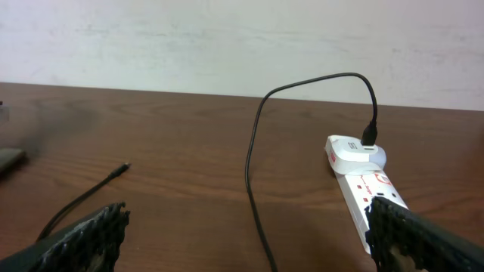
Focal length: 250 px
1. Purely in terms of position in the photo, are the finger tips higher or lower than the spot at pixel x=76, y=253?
Higher.
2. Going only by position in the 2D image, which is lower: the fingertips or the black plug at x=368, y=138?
The fingertips.
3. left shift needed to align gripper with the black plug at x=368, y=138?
No.
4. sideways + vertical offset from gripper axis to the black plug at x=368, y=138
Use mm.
Right 181 mm; down 77 mm.
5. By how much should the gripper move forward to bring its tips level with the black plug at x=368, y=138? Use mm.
243 mm.
